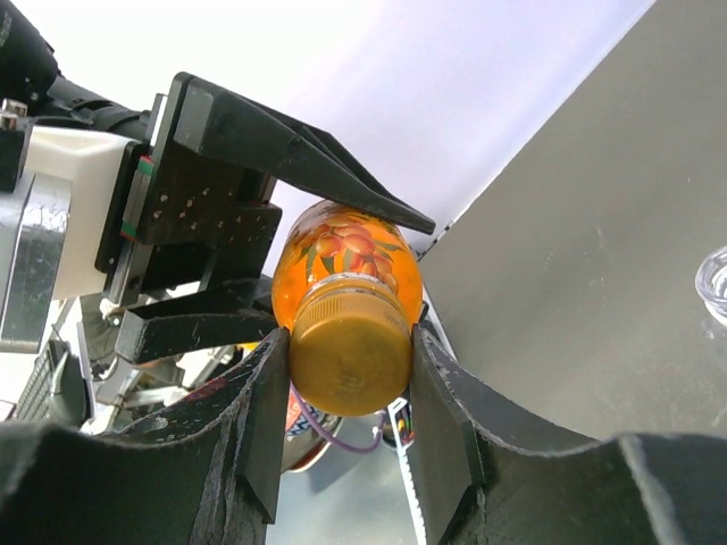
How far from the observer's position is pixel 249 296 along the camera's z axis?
210 mm

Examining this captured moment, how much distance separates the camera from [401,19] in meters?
0.619

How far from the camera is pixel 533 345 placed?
1.564 feet

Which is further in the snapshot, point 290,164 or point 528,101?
point 528,101

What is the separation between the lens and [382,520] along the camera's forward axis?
52.4 centimetres

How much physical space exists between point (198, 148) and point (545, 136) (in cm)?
59.9

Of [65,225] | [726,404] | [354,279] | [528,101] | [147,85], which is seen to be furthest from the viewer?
[528,101]

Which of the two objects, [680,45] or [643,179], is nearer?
[643,179]

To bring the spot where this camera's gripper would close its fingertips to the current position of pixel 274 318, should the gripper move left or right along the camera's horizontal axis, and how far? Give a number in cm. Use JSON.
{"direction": "left", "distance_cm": 3.6}

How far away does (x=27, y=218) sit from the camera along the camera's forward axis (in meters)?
0.101

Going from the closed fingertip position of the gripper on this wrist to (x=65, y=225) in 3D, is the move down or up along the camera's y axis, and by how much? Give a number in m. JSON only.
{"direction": "up", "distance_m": 0.032}

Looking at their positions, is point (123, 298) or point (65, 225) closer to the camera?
point (65, 225)

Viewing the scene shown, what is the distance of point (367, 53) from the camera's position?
0.639 m

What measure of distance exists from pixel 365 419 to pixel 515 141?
501 millimetres

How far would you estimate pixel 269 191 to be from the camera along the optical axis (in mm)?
230

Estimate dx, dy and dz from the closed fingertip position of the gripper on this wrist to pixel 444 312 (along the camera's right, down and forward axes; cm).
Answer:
(11.8, 3.1, 47.9)

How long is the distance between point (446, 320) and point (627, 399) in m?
0.269

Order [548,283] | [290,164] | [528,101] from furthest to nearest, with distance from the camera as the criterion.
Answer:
[528,101] > [548,283] > [290,164]

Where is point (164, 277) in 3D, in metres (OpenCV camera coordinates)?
(-0.085, 0.001, 0.188)

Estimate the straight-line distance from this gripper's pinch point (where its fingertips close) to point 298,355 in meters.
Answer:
0.024

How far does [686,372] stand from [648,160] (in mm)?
238

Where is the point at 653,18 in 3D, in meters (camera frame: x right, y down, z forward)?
(0.371, -0.330, 0.563)

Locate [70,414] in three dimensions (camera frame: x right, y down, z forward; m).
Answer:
(-0.360, 0.171, 0.543)

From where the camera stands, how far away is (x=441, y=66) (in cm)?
65.9

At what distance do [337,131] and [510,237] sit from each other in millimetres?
312

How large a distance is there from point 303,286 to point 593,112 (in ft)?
1.838

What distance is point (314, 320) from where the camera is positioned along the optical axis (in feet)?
0.427
